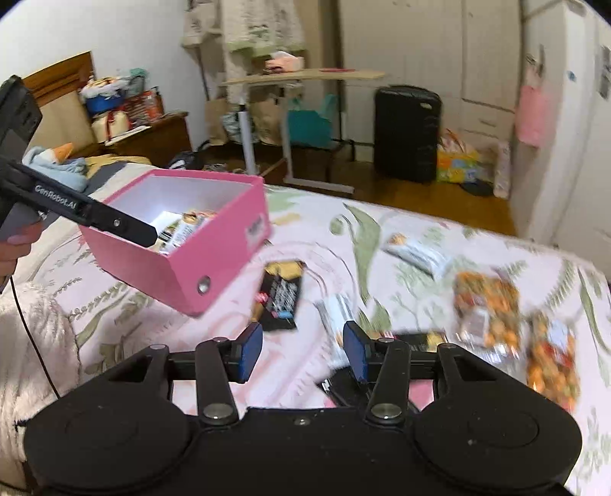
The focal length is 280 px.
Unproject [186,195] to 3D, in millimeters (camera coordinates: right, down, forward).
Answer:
(-221, -135, 513)

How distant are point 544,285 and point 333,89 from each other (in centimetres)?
157.9

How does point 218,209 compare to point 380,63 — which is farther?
point 380,63

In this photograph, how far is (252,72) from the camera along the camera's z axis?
1.29 meters

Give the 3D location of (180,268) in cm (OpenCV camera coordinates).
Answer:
(-13.7, 0.4, 30.7)

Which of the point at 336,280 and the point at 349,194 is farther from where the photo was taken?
the point at 349,194

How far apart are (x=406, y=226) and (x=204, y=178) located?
0.36 metres

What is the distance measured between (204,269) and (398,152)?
1.39 m

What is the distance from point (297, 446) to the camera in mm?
48

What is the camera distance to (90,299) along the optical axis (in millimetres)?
400

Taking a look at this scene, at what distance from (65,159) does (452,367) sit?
4.416 ft

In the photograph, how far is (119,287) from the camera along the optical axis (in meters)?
0.42

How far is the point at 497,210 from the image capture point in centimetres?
125.8

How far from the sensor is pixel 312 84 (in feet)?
5.14

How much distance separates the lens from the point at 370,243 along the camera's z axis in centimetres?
43.7

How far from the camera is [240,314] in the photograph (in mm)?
359

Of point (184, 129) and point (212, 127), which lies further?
point (212, 127)

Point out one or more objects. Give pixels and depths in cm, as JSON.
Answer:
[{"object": "box", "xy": [214, 275], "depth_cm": 36.7}, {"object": "orange bags", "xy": [489, 309], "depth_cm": 26.4}, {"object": "black packet", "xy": [281, 296], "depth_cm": 35.5}]
